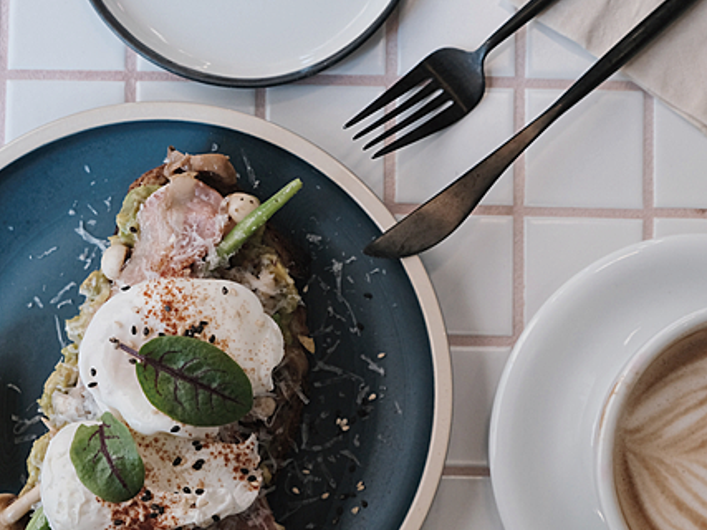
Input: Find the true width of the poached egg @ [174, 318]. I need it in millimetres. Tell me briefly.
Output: About 58 millimetres, judging by the image.
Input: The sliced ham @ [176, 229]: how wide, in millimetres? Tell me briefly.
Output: 31 millimetres
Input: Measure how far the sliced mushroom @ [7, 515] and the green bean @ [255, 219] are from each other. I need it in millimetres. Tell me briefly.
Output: Roughly 147 millimetres in a straight line.
